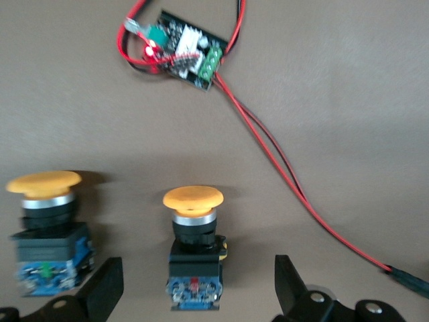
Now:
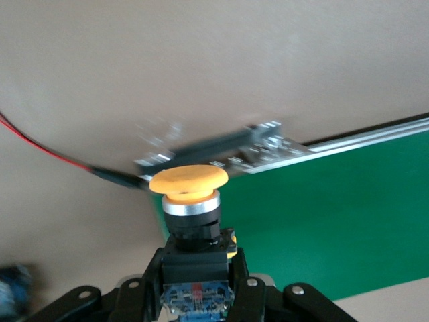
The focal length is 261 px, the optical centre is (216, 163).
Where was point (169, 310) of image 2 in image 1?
moved
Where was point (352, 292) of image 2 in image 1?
out of view
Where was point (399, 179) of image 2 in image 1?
out of view
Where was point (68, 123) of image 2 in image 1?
[375, 210]
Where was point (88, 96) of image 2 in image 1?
[411, 180]
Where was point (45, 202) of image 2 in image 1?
hidden
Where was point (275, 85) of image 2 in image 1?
out of view
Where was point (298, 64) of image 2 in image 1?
out of view
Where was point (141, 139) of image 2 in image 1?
out of view
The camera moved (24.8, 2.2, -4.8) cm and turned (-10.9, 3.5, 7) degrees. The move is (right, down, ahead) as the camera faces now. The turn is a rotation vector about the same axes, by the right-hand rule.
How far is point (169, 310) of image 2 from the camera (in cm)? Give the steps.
Match in image 1: it moved, so can't triangulate
Estimated depth ≈ 12.6 cm
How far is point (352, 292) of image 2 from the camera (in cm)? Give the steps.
Match in image 1: out of view, so can't triangulate
Estimated depth ≈ 24.3 cm
